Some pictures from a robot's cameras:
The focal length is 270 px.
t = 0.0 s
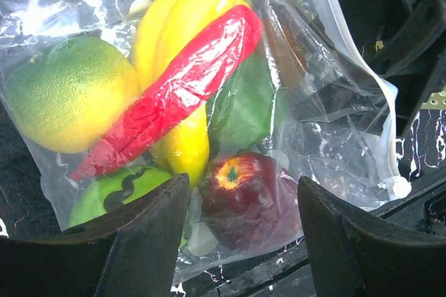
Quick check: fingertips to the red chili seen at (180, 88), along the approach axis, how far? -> 3.6 centimetres
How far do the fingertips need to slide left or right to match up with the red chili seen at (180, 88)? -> Left 3.3 centimetres
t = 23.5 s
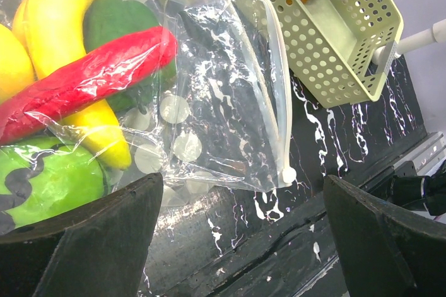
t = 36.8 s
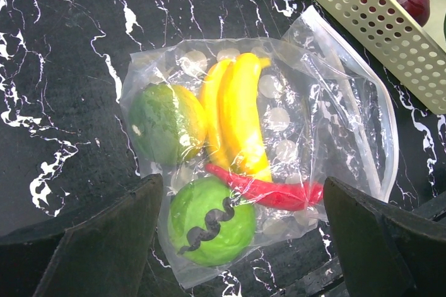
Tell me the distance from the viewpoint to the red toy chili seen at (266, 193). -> 24.6 centimetres
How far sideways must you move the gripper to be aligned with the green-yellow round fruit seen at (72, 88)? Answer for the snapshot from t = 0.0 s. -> Left 9.7 centimetres
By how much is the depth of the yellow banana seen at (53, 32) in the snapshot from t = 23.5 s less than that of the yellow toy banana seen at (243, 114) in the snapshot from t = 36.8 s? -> 7.4 centimetres
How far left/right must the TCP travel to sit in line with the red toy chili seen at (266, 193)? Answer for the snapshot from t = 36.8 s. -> Right 2.1 centimetres
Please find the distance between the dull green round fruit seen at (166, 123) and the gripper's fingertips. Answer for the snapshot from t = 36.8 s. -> 10.6 centimetres
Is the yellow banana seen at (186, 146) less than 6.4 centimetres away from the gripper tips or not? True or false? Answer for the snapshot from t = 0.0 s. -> True
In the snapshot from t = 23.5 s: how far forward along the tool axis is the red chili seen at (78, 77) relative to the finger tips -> 5.7 centimetres
